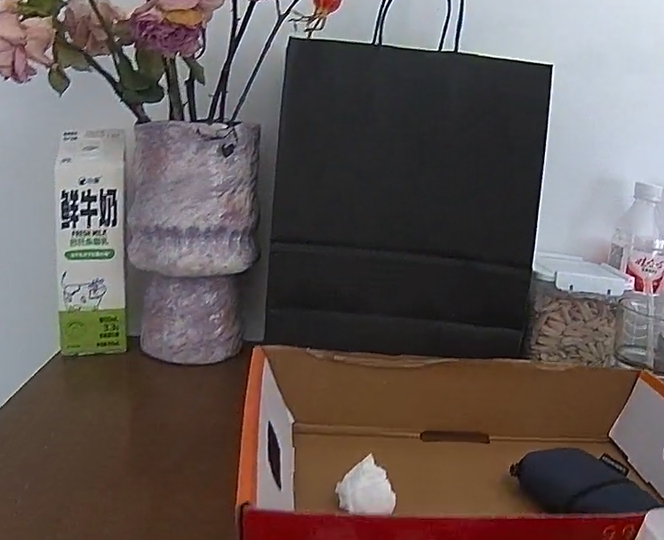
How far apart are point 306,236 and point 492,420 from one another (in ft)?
0.81

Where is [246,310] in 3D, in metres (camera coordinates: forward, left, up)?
(0.718, 0.093, -0.043)

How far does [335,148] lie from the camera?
2.047ft

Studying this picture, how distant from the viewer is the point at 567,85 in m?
0.71

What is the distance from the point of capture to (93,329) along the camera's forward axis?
0.66 m

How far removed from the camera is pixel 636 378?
0.53m

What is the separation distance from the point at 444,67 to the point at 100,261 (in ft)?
1.28

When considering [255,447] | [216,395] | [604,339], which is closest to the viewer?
[255,447]

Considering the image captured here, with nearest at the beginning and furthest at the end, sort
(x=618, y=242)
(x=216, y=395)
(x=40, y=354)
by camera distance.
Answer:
1. (x=216, y=395)
2. (x=618, y=242)
3. (x=40, y=354)

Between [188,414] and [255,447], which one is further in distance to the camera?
[188,414]

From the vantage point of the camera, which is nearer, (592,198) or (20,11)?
(20,11)

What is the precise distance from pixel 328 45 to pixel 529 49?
24.6cm

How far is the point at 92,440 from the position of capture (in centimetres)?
48.4

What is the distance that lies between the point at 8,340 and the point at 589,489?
0.70 metres

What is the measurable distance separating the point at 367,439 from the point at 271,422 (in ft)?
0.37

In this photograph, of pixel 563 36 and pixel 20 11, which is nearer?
pixel 20 11

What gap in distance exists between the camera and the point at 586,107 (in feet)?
2.36

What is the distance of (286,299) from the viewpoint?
64.6cm

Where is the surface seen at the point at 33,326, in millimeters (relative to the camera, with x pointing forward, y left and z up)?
(769, 372, -58)

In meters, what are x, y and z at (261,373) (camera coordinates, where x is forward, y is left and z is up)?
(0.456, 0.049, -0.071)

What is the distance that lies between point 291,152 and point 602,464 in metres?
0.39

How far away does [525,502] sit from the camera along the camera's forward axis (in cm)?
43.5

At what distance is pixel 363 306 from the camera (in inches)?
25.47
